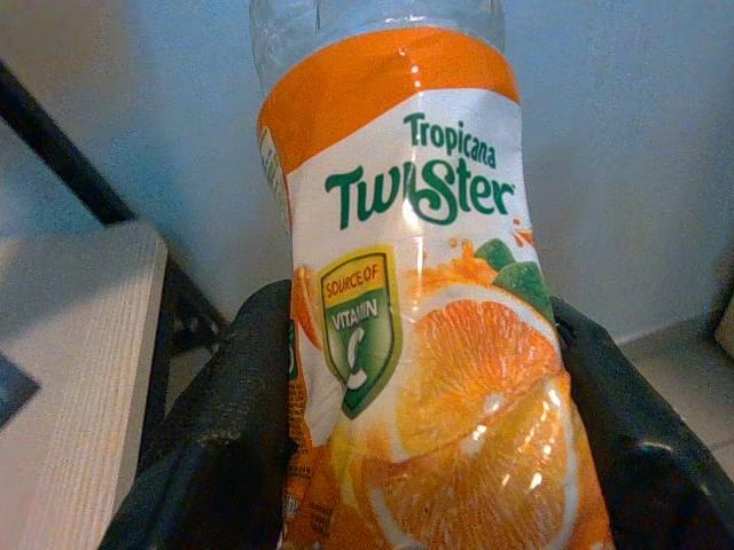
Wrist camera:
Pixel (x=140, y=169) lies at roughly 41.6 centimetres from the camera.
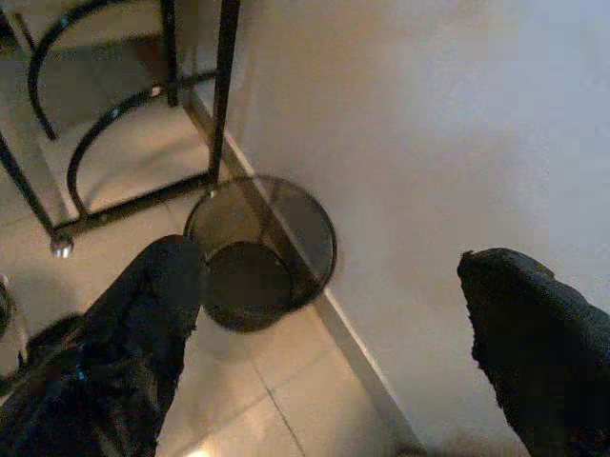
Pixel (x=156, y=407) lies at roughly 6.9 centimetres from the camera.
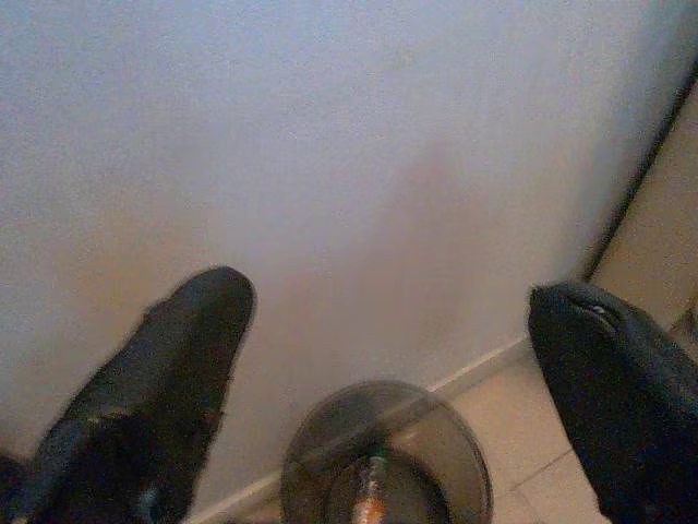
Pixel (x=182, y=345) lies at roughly 7.0 centimetres from the camera.
